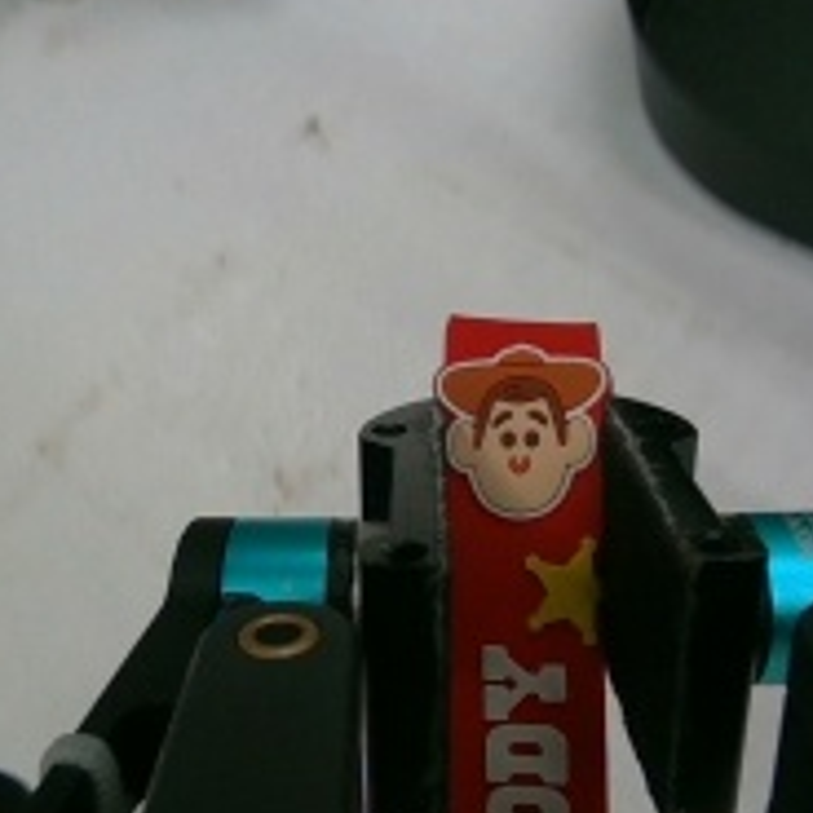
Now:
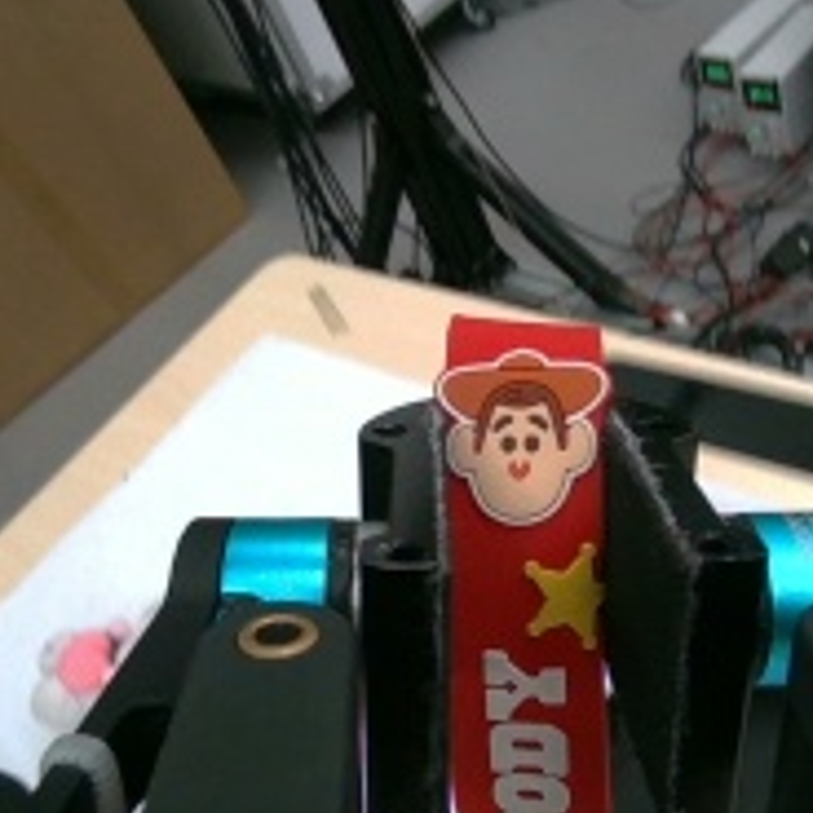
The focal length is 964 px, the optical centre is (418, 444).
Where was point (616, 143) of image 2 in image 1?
out of view
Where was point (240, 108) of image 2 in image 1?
out of view
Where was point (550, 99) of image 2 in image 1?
out of view
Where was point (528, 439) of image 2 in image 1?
moved
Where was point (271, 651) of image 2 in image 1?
on the gripper
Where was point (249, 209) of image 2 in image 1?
out of view
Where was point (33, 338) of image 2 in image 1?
out of view
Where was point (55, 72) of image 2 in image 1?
out of view
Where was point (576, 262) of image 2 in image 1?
out of view
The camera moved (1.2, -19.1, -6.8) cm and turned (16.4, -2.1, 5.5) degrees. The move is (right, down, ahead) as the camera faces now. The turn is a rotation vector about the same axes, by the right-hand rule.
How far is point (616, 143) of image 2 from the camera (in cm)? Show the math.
Match in image 1: out of view, so can't triangulate
Depth by eye ≈ 177.0 cm
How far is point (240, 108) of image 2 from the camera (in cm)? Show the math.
Match in image 1: out of view, so can't triangulate
Depth by eye ≈ 237.0 cm
